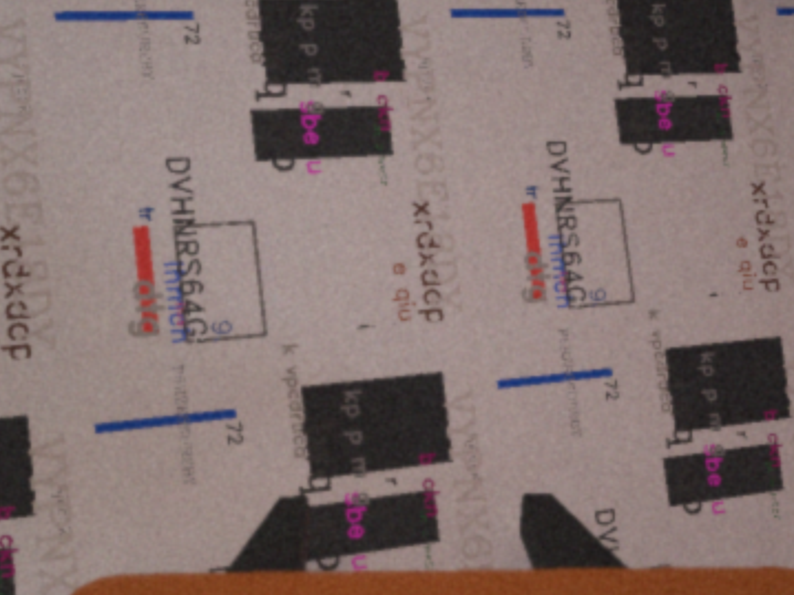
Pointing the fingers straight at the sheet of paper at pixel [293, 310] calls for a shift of 3 cm left and 4 cm up.
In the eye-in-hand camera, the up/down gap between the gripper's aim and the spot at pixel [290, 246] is 5 cm up.
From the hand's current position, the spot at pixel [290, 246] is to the left.
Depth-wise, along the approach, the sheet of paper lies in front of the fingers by 4 cm.
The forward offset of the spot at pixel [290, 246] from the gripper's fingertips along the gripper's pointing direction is 5 cm.
